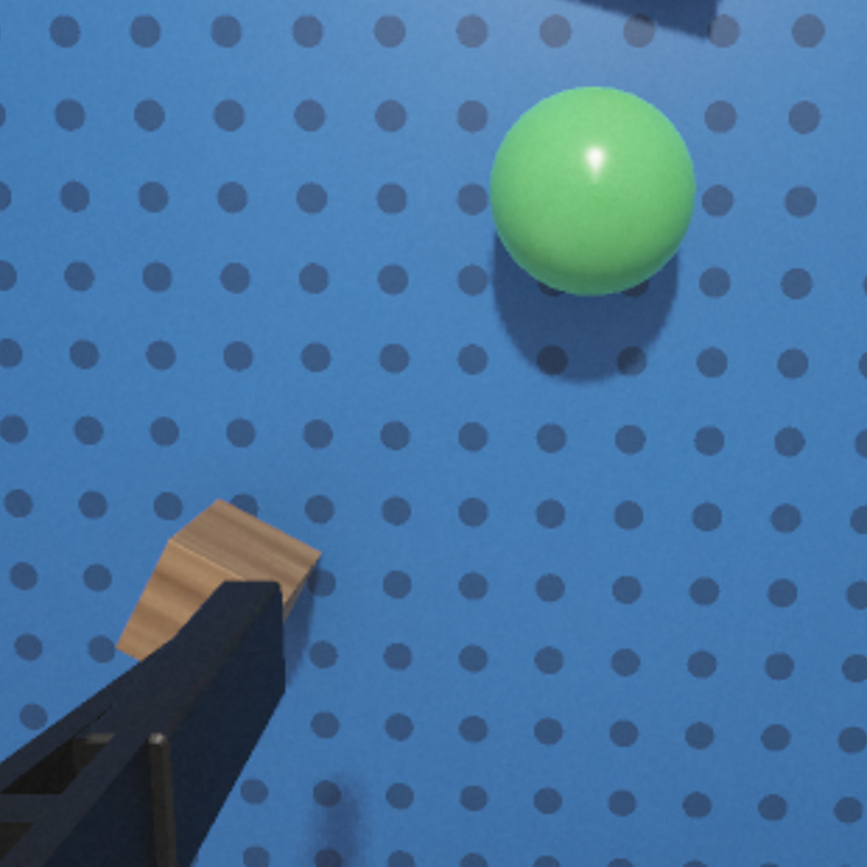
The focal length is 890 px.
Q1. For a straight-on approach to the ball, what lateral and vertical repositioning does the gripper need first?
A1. Left: 0.5 inches, up: 2.3 inches

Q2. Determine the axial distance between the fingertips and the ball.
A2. 1.8 inches

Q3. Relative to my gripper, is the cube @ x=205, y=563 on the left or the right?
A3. Left

